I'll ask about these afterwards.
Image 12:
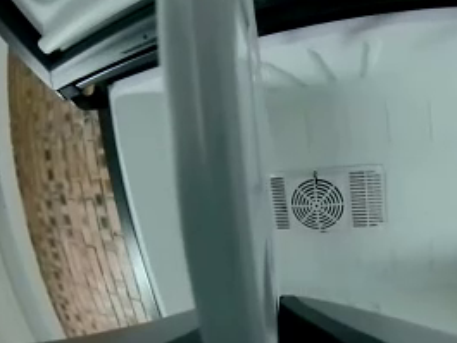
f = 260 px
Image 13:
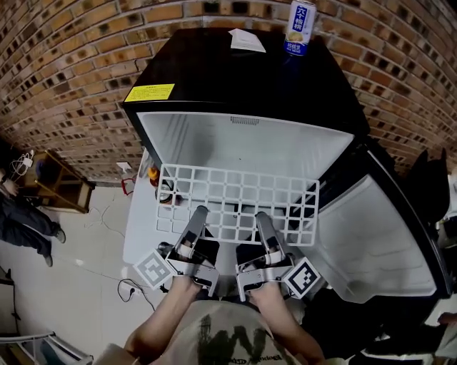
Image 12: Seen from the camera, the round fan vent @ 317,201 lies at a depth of 400 mm.
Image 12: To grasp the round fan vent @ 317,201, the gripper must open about 82 mm.
